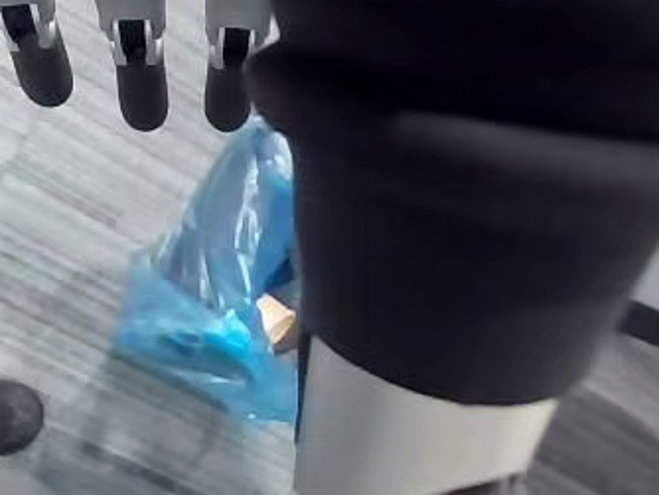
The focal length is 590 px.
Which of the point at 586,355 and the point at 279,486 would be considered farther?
the point at 279,486

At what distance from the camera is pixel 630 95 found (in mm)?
53

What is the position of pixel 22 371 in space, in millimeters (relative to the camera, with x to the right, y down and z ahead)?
(-271, 110, 509)

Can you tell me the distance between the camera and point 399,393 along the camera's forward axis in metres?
0.07

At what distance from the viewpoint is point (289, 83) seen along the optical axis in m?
0.06

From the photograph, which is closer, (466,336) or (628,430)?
(466,336)

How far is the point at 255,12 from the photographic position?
14.3 cm

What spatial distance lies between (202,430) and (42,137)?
32.1 centimetres

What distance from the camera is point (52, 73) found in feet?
0.54

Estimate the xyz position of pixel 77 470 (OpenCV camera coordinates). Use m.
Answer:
(-0.224, 0.197, 0.524)

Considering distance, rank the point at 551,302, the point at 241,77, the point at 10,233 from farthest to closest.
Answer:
the point at 10,233
the point at 241,77
the point at 551,302

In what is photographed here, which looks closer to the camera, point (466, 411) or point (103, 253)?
point (466, 411)

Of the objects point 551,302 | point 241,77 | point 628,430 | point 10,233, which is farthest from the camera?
point 628,430

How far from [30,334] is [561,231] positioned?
1.792 feet

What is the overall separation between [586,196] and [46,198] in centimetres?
55.6

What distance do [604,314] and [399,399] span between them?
0.02 m

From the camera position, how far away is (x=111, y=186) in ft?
1.84

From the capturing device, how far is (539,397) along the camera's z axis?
3.03 inches

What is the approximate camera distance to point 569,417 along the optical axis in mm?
784

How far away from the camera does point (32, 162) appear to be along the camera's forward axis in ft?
1.73

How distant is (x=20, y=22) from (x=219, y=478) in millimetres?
525

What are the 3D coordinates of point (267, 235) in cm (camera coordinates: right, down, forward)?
(-4.0, -0.8, 37.5)
